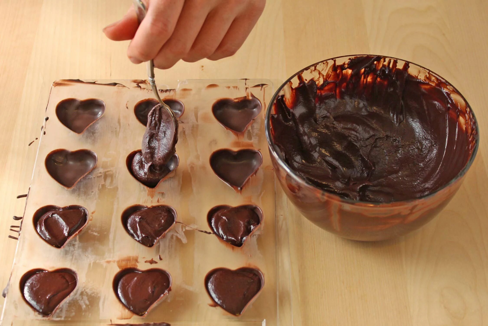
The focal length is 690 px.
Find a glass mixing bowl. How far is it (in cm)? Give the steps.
Location: (356, 210)
Opposite edges: (274, 170), (464, 175)
Apparent span = √((464 − 274)² + (175 − 170)²) = 190 px
True span ≈ 11.7 cm
Depth = focal length × true span / apparent span = 690 × 11.7 / 190 = 42.5 cm
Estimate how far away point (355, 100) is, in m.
0.505
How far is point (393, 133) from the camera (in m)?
0.484
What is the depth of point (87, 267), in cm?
46.7
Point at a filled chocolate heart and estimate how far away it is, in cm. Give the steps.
Location: (233, 288)
Opposite edges: (207, 290), (263, 285)
Apparent span = √((263 − 207)² + (290 − 285)²) = 56 px
True span ≈ 3.7 cm
Depth = focal length × true span / apparent span = 690 × 3.7 / 56 = 45.6 cm
